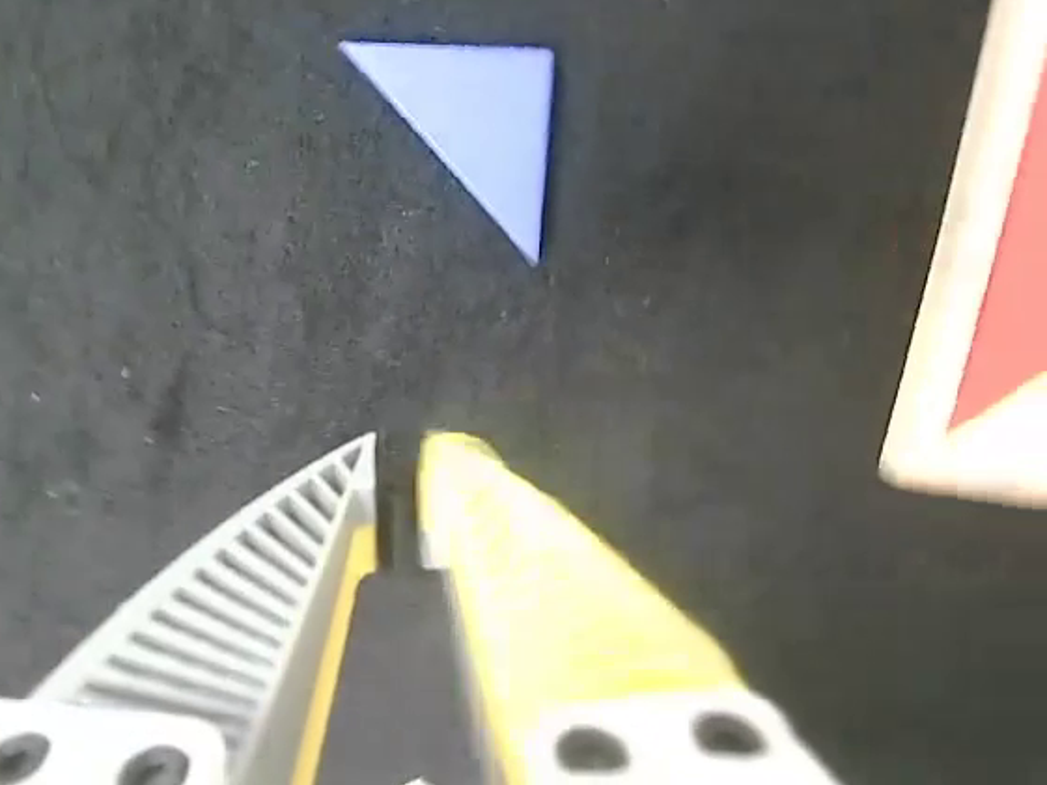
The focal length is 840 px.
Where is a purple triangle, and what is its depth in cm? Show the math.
Position in the image: (480, 122)
Edges: (435, 156), (553, 52)
Size in pixels = sqrt((553 - 435)^2 + (156 - 52)^2) = 157 px
Real size: about 3.6 cm
Distance = focal length * real size / size in pixels = 840 * 3.6 / 157 = 19.3 cm
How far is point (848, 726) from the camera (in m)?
0.238
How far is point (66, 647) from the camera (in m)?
0.240
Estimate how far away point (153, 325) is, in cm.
21.7
